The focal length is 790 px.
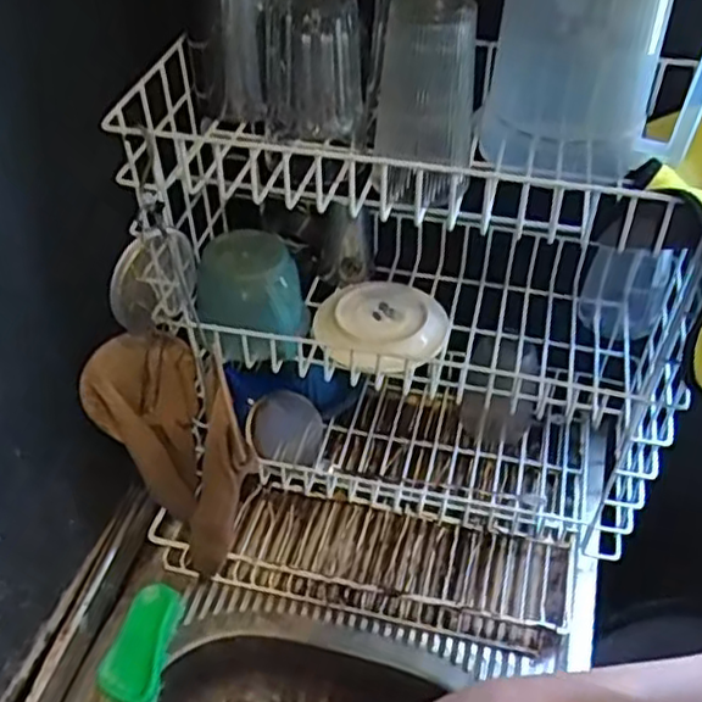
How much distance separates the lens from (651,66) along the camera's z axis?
687mm

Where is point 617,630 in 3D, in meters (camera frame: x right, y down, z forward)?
(0.375, 0.394, 1.088)

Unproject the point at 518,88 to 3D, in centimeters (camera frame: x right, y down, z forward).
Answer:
(15.0, -23.4, 71.0)

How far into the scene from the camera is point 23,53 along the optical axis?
62.8cm

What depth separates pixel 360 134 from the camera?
0.663 metres

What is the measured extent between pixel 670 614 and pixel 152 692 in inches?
28.56

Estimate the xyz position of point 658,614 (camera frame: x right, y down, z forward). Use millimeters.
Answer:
(430, 368, 1079)

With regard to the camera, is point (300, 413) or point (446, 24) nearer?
point (446, 24)

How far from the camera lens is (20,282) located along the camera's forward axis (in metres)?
0.585

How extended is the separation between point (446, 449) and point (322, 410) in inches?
6.03

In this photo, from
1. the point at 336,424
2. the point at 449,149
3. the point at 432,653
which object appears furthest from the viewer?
the point at 336,424

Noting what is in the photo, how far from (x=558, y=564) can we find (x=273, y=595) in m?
0.306

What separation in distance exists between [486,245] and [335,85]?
0.248 m

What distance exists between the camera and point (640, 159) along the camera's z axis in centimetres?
63.3

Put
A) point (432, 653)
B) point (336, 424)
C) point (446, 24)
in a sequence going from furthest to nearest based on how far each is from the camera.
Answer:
point (336, 424) > point (432, 653) > point (446, 24)

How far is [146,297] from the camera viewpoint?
2.296 ft

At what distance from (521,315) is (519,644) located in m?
0.345

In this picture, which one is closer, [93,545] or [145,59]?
[145,59]

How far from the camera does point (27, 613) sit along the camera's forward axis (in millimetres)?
682

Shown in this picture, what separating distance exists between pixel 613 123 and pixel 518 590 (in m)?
0.480

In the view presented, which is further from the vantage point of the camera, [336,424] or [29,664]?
[336,424]

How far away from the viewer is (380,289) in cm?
80.3

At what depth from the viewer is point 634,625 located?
1.084m
